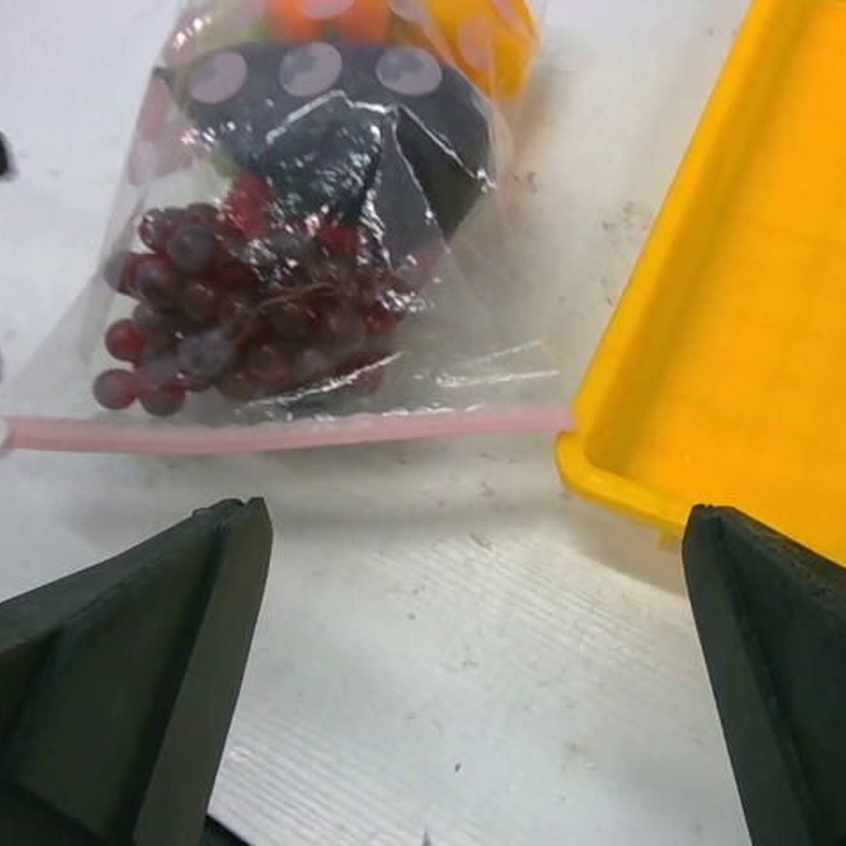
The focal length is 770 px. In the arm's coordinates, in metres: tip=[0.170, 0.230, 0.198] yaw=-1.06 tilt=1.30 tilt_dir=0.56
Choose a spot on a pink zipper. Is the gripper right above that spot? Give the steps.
Pink zipper: pixel (275, 434)
Spot straight below the gripper: (556, 651)
Offset right in the picture ≈ -0.105 m
Offset up in the picture ≈ 0.077 m
Picture right, in the arm's axes = (cos(yaw), sin(yaw)) = (cos(-1.06), sin(-1.06)) = (0.489, -0.872)
Picture up, in the arm's axes = (-sin(yaw), cos(yaw)) = (0.872, 0.489)
Move = offset right · picture right + offset up · picture up = -0.105 · (0.489, -0.872) + 0.077 · (0.872, 0.489) = (0.016, 0.129) m
New position = tip + move = (0.170, 0.230) + (0.016, 0.129) = (0.186, 0.359) m
Distance to move = √(0.016² + 0.129²) = 0.130 m
Lined up (within 0.02 m)? 0.130 ≥ 0.02, so no
